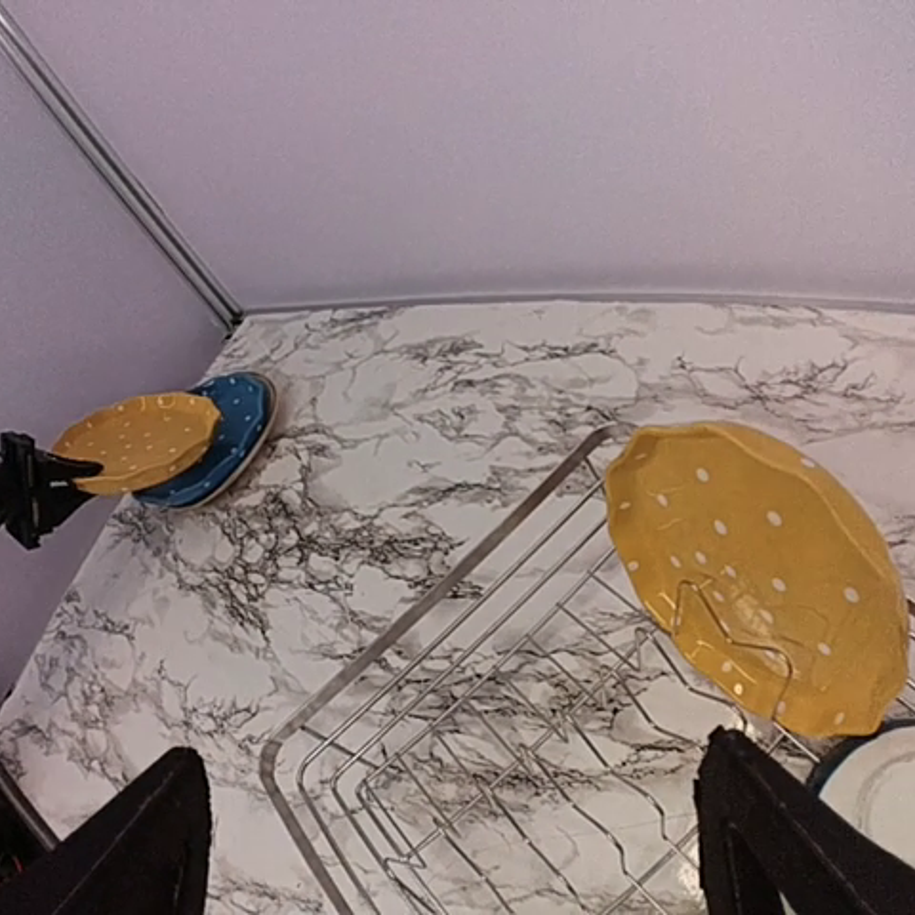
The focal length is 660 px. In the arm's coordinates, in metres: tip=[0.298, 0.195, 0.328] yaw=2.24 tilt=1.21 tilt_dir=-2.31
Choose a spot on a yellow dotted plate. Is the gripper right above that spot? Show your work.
Yellow dotted plate: at (755, 561)
Spot straight below the gripper: (663, 871)
Gap right in the picture ≈ 0.081 m
Gap up in the picture ≈ 0.130 m
Picture right, in the arm's axes = (cos(yaw), sin(yaw)) = (cos(2.24), sin(2.24)) = (-0.620, 0.784)
Picture up, in the arm's axes = (-sin(yaw), cos(yaw)) = (-0.784, -0.620)
Move = gap right × picture right + gap up × picture up = 0.081 × (-0.620, 0.784) + 0.130 × (-0.784, -0.620) = (-0.152, -0.017) m
Goal = tip + move = (0.298, 0.195) + (-0.152, -0.017) = (0.146, 0.178) m
Length of the move = √((-0.152)² + (-0.017)²) = 0.153 m
Lined up (within 0.02 m)? 0.153 ≥ 0.02, so no
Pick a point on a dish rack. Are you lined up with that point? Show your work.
Dish rack: at (498, 761)
Spot straight below the gripper: (663, 871)
Gap right in the picture ≈ -0.099 m
Gap up in the picture ≈ 0.088 m
Picture right, in the arm's axes = (cos(yaw), sin(yaw)) = (cos(2.24), sin(2.24)) = (-0.620, 0.784)
Picture up, in the arm's axes = (-sin(yaw), cos(yaw)) = (-0.784, -0.620)
Move = gap right × picture right + gap up × picture up = -0.099 × (-0.620, 0.784) + 0.088 × (-0.784, -0.620) = (-0.008, -0.132) m
Goal = tip + move = (0.298, 0.195) + (-0.008, -0.132) = (0.290, 0.063) m
Length of the move = √((-0.008)² + (-0.132)²) = 0.132 m
Lined up (within 0.02 m)? 0.132 ≥ 0.02, so no
